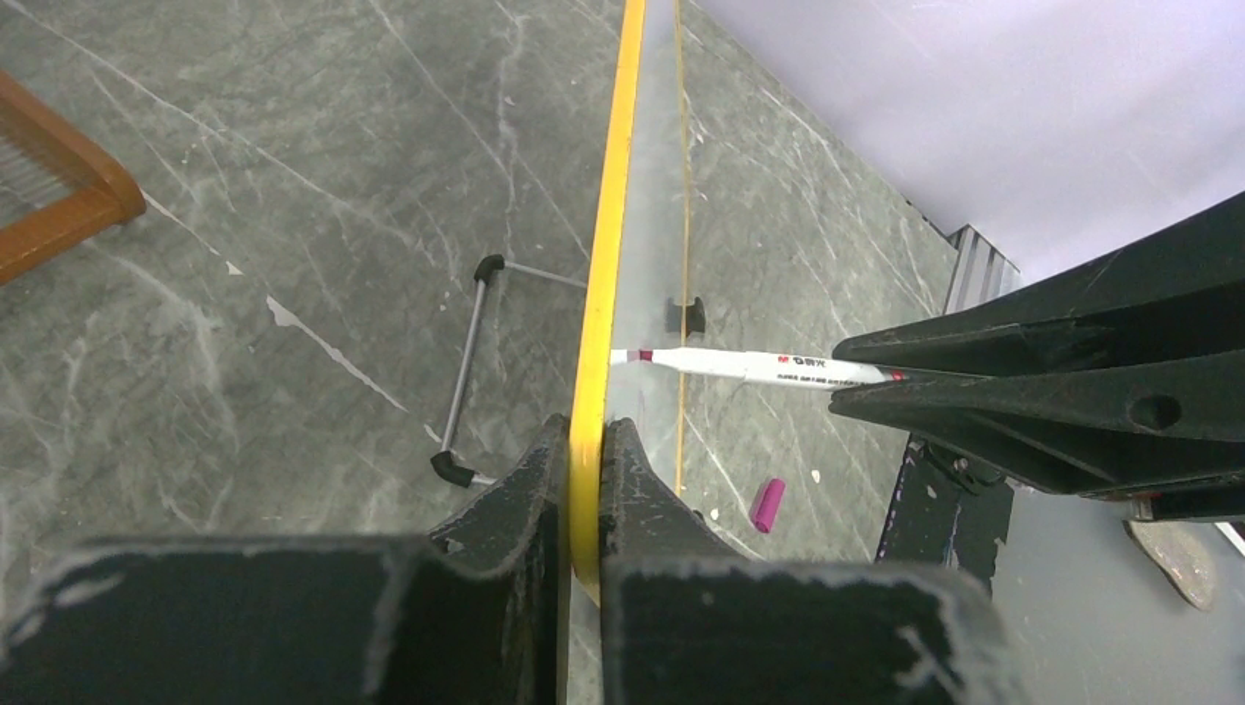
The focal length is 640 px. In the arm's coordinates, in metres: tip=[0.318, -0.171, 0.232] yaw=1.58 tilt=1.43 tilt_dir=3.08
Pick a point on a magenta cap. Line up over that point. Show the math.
Magenta cap: pixel (767, 503)
Where the gripper would land: (595, 430)
Offset right in the picture ≈ 0.233 m
Offset up in the picture ≈ 0.076 m, ignoring height (the point only appears below the landing spot because of the viewpoint)
Picture right, in the arm's axes = (cos(yaw), sin(yaw)) = (cos(1.58), sin(1.58)) = (-0.009, 1.000)
Picture up, in the arm's axes = (-sin(yaw), cos(yaw)) = (-1.000, -0.009)
Move = offset right · picture right + offset up · picture up = 0.233 · (-0.009, 1.000) + 0.076 · (-1.000, -0.009) = (-0.078, 0.232) m
Goal = tip + move = (0.318, -0.171) + (-0.078, 0.232) = (0.240, 0.061) m
Length of the move = √((-0.078)² + 0.232²) = 0.245 m
Already lined up (within 0.02 m)? 0.245 ≥ 0.02, so no
